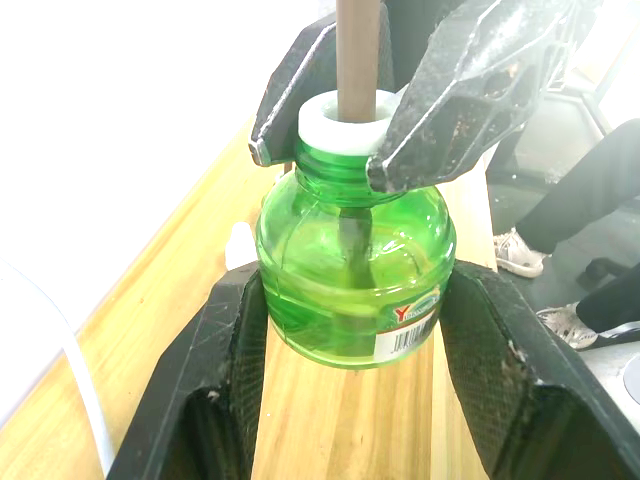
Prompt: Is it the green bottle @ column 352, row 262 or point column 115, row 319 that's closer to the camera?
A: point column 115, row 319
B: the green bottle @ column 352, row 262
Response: B

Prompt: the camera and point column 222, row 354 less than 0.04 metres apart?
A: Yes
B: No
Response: B

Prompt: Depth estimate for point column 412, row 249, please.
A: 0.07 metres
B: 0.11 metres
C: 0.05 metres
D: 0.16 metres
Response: A

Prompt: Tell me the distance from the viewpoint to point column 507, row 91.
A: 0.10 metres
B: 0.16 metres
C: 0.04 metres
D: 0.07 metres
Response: D

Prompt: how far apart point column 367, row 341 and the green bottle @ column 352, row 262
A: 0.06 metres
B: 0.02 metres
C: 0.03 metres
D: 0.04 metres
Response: B

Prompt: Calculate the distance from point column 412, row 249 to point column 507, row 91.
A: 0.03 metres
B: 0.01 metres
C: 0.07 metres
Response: A

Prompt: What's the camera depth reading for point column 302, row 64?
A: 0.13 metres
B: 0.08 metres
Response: B

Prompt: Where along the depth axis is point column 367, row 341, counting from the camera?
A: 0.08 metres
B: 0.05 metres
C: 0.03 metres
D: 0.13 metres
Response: A

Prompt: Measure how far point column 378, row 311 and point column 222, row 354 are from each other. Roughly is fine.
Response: 0.03 metres.

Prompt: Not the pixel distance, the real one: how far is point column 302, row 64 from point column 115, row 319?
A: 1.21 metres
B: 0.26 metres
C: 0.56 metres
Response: B

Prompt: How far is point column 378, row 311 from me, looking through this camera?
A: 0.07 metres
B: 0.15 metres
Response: A

